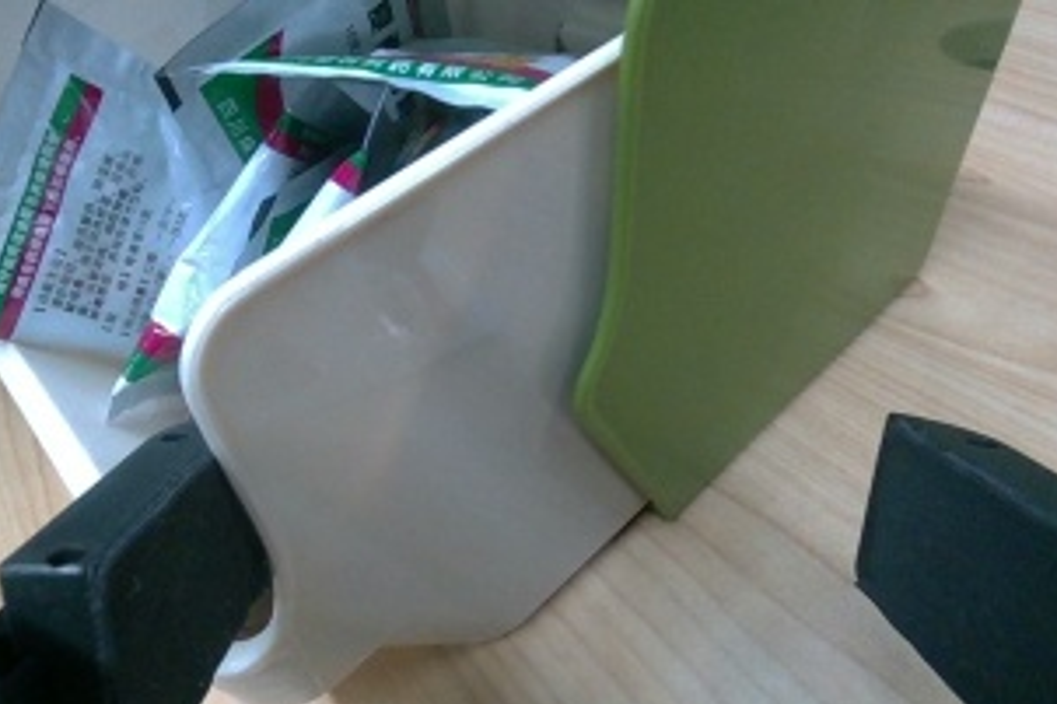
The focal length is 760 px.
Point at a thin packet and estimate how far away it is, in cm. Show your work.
Location: (85, 204)
Edges: (32, 341), (143, 61)
Size in the image = sqrt((143 - 32)^2 + (341 - 61)^2) = 301 px
Actual size ≈ 6.6 cm
Depth = focal length * actual size / size in the image = 760 * 6.6 / 301 = 16.7 cm
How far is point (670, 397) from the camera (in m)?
0.14
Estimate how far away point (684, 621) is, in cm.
16.4
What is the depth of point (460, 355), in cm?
9.2
